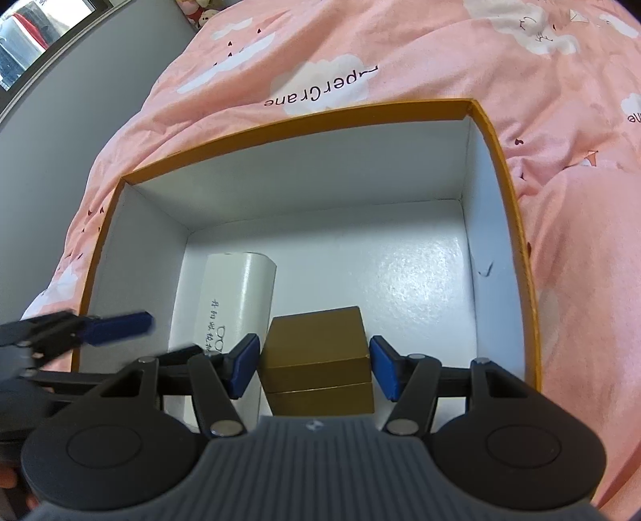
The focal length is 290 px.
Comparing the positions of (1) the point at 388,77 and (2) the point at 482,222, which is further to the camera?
(1) the point at 388,77

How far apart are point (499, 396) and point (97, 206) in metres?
0.538

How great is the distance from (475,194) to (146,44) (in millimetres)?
1791

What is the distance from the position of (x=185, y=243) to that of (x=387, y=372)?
10.97 inches

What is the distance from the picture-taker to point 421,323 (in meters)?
0.214

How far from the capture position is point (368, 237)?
0.250 metres

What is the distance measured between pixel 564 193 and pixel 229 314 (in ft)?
0.916

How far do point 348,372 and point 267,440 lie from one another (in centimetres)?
7.3

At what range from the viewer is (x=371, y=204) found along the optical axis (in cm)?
25.6

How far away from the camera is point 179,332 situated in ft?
0.908

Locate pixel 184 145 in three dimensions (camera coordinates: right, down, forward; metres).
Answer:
(-0.177, -0.169, 0.357)

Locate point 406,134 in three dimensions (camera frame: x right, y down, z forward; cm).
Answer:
(5.8, -8.7, 17.3)

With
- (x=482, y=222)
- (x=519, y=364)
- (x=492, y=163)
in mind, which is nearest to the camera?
(x=519, y=364)

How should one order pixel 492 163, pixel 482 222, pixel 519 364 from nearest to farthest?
pixel 519 364
pixel 492 163
pixel 482 222

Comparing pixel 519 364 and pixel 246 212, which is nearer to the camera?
pixel 519 364

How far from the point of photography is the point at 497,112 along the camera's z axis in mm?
234

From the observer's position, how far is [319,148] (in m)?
0.195

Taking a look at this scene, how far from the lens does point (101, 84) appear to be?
3.101ft

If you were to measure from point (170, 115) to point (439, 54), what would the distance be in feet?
1.215

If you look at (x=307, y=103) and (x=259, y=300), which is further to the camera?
(x=307, y=103)

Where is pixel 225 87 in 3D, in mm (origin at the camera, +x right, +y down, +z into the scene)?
(-124, -253, 350)

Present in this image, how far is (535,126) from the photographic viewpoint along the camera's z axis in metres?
0.223

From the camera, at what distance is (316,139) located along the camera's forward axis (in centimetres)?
18.7
